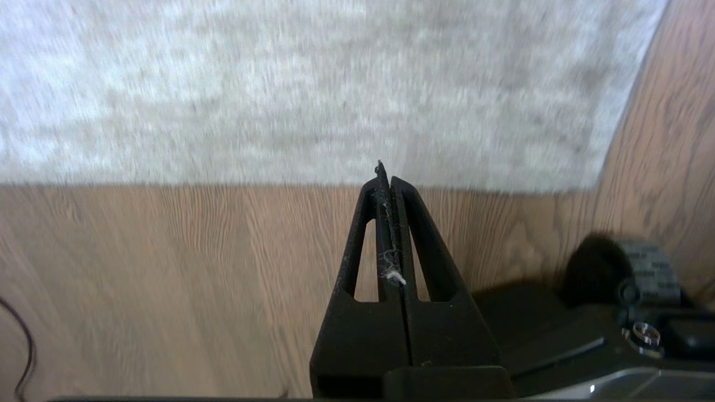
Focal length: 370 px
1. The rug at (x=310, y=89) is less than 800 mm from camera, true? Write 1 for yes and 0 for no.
1
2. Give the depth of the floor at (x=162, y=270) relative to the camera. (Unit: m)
Looks like 0.586 m.
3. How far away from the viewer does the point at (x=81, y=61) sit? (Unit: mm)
Somewhere near 468 mm.
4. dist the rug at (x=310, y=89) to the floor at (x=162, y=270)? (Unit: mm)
About 370 mm, straight-line.
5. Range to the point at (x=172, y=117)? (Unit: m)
0.497 m.
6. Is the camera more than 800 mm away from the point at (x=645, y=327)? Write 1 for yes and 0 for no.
0
